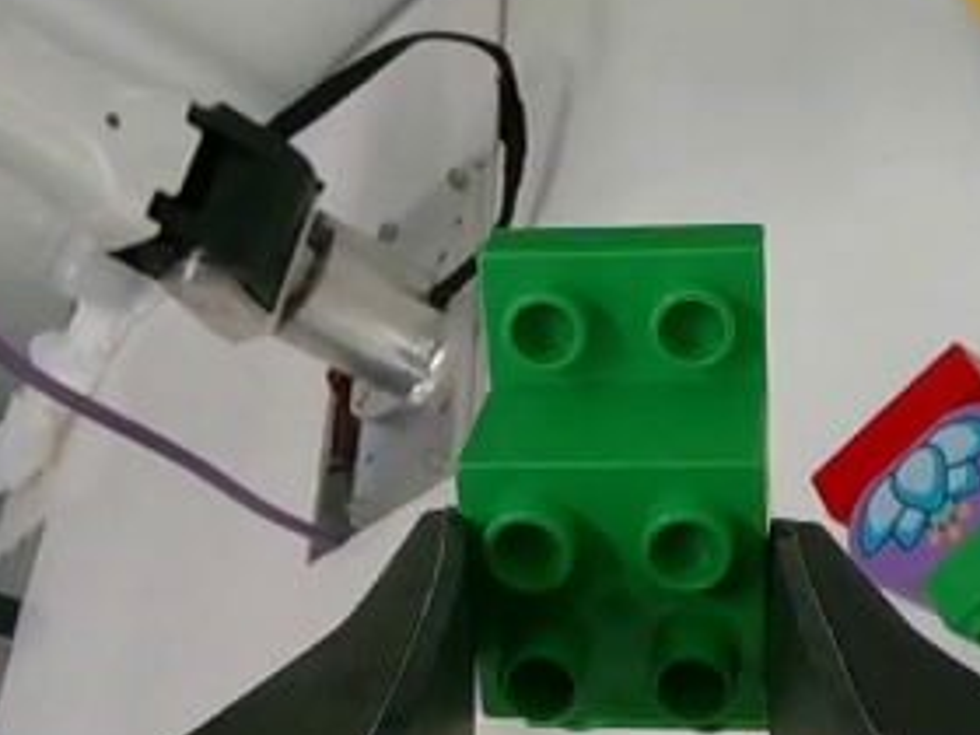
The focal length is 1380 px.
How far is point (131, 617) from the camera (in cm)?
83.4
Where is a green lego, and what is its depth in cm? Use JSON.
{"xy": [617, 449], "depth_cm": 13.9}
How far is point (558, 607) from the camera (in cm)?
14.1
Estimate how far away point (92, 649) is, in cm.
85.6
